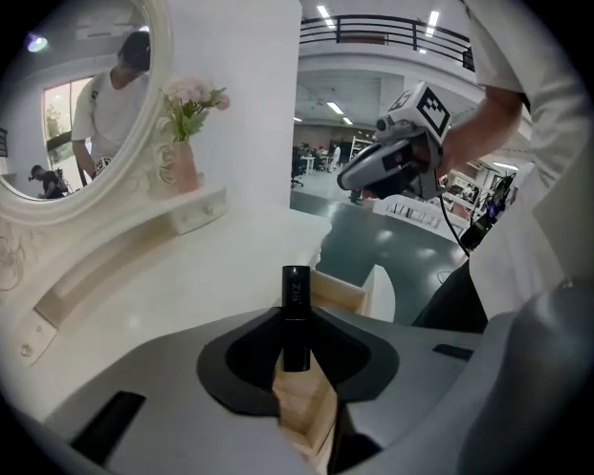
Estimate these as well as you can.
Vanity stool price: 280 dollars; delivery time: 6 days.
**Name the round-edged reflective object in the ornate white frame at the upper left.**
A mirror

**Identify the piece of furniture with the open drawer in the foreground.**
A white vanity table

**The spot at pixel x=275, y=147 and the spot at pixel x=291, y=279: which is further from the camera?**
spot at pixel x=275, y=147

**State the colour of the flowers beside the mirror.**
The flowers are pale pink.

**The spot at pixel x=271, y=281: less than 0.16 metres from camera?**
No

**Distance of the black makeup tube at x=296, y=313 from the lens (meters)? Number only.**
0.102

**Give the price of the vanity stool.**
280 dollars

